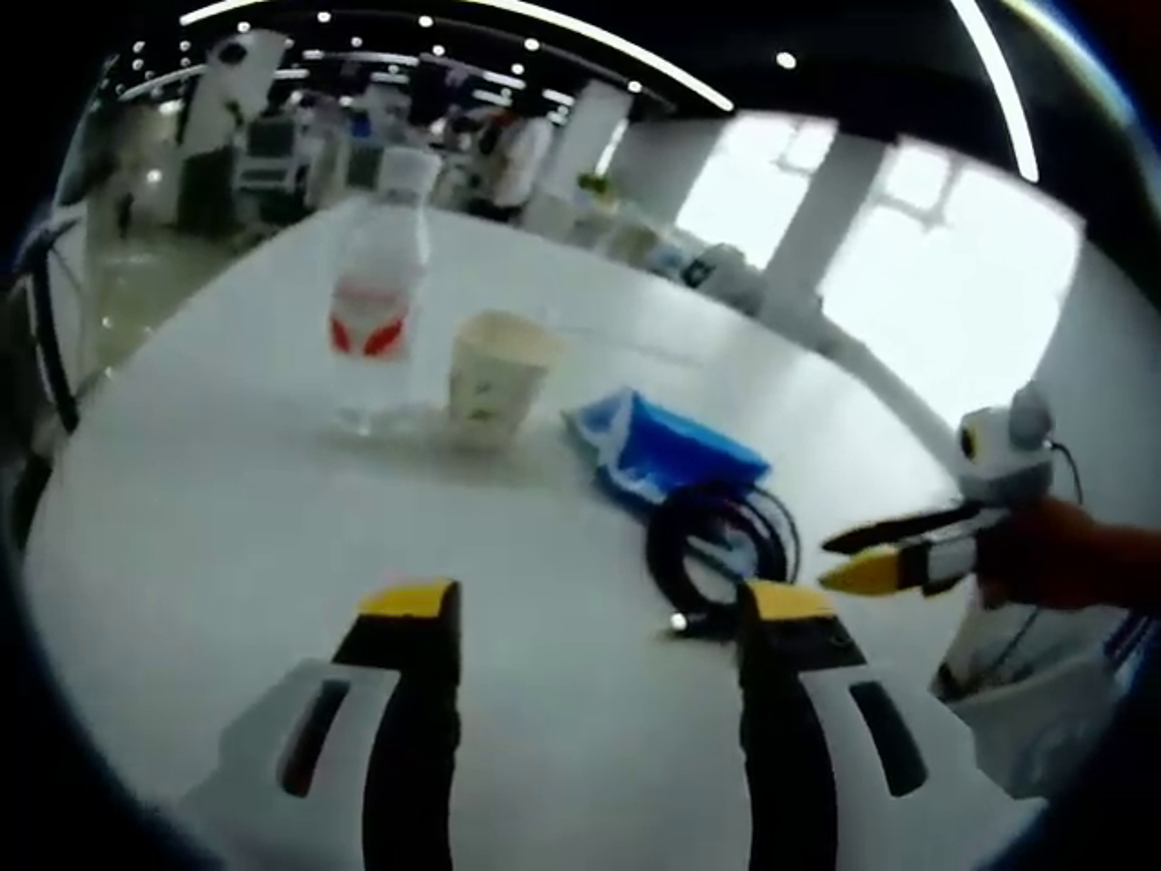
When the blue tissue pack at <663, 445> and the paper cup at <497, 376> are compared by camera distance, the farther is the blue tissue pack.
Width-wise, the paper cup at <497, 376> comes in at 0.058 meters.
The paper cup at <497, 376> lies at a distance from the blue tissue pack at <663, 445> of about 0.135 meters.
